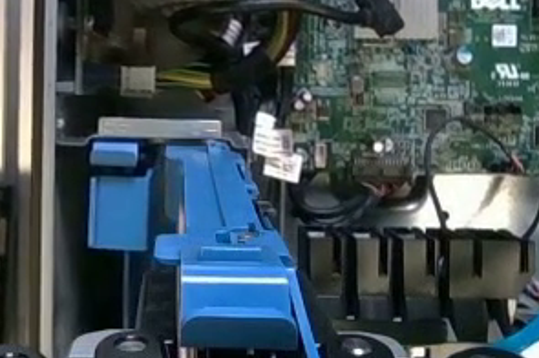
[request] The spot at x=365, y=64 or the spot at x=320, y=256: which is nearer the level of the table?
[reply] the spot at x=365, y=64
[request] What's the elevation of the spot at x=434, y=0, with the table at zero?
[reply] about 2.3 cm
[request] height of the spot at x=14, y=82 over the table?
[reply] about 0.0 cm
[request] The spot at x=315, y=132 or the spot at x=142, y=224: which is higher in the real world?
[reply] the spot at x=142, y=224
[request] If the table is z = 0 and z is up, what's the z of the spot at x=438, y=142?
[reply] about 1.5 cm
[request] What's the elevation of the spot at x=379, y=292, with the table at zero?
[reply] about 9.1 cm
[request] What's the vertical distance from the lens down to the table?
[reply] about 41.4 cm
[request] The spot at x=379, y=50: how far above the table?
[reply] about 1.6 cm
